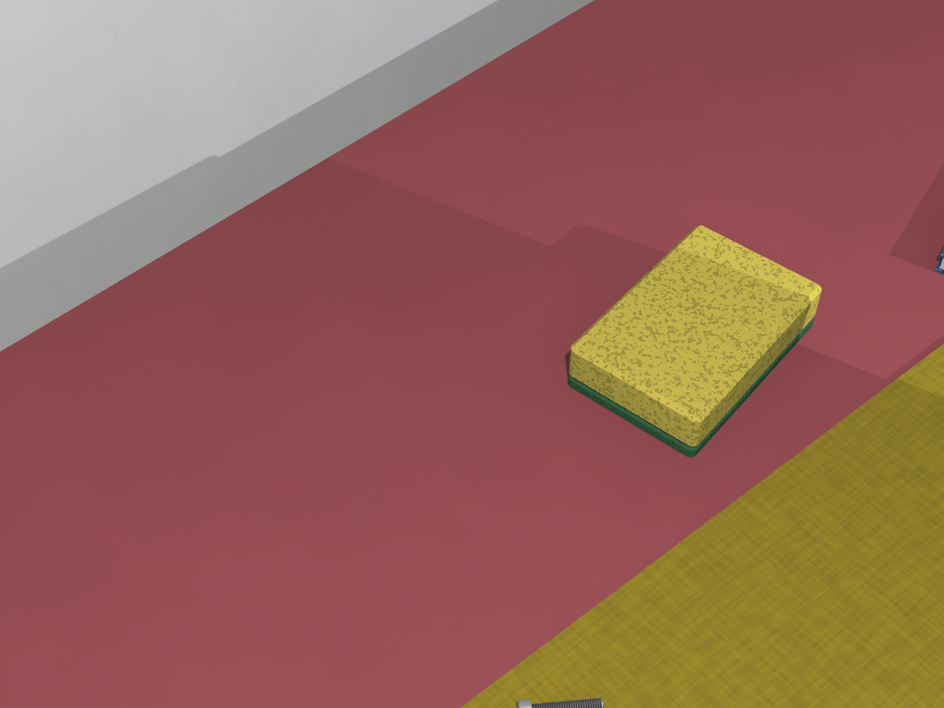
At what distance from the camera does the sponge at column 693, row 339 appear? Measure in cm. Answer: ~58.3 centimetres.
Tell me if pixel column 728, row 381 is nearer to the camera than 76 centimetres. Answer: Yes.
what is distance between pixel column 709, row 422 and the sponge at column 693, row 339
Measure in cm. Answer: ~3.9 centimetres.
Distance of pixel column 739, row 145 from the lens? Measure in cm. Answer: ~71.0 centimetres.
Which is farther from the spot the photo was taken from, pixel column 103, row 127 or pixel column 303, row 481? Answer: Pixel column 103, row 127.
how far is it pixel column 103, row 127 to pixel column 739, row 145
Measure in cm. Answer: ~32.1 centimetres.
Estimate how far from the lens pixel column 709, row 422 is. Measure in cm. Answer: ~56.5 centimetres.
